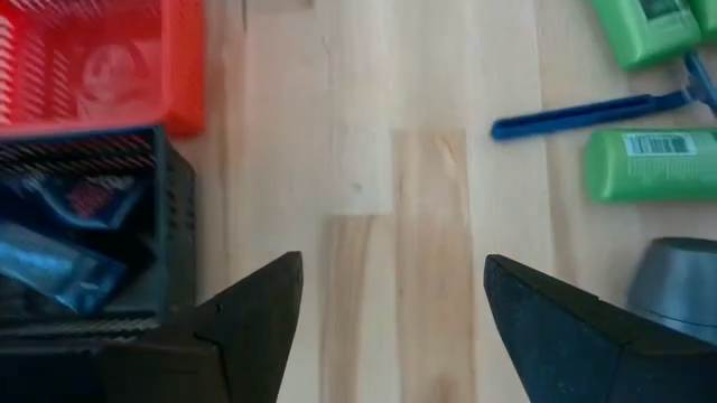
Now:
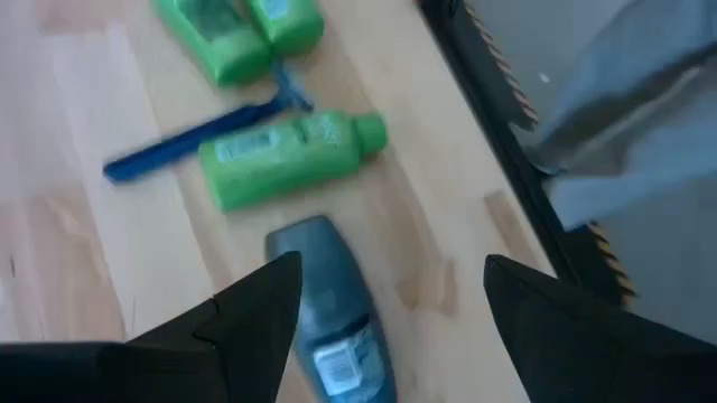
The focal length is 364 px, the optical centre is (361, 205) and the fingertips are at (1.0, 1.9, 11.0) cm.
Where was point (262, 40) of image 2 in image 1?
[698, 26]
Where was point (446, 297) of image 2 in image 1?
out of view
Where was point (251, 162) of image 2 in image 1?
[663, 164]
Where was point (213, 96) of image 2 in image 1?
[604, 76]
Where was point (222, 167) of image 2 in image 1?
[629, 159]
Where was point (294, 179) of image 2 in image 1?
[691, 190]
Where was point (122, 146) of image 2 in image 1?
[505, 106]
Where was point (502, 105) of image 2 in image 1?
out of view
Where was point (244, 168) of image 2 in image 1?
[653, 167]
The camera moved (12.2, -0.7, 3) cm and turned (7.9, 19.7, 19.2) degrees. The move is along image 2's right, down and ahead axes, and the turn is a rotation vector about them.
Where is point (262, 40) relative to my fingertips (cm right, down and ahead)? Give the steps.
In image 1: (698, 26)
Lens distortion: small
Corrected for the turn = (698, 26) rotated by (-7.9, -19.7, -19.2) degrees = (458, 51)
Shift in x = 458 - 262 = 196 px
Pixels from centre = 458 - 361 = 97 px
Depth = (focal length * move right - pixels from centre * move ahead) / shift = (364 * 12.2 - 97 * 3) / 196 = (4440.8 - 291) / 196 = 4149.8 / 196 = 21.2 cm
Right of the camera = (x - centre x) * depth / focal length = (262 - 361) * 21.2 / 364 = -5.8 cm
Down from the camera = (y - centre y) * depth / focal length = (40 - 205) * 21.2 / 364 = -9.6 cm
Offset = (right, down, depth) - fingertips = (-5.8, -9.6, 21.2) - (1.0, 1.9, 11.0) = (-6.8, -11.5, 10.2) cm
Between the fingers? no
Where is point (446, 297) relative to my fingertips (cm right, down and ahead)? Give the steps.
In image 1: out of view, so can't triangulate
Depth by eye: about 21.0 cm
Right of the camera = (x - centre x) * depth / focal length = (446 - 361) * 21.0 / 364 = 4.9 cm
Down from the camera = (y - centre y) * depth / focal length = (297 - 205) * 21.0 / 364 = 5.3 cm
Offset = (right, down, depth) - fingertips = (4.9, 5.3, 21.0) - (1.0, 1.9, 11.0) = (3.9, 3.4, 10.0) cm
Between the fingers? no
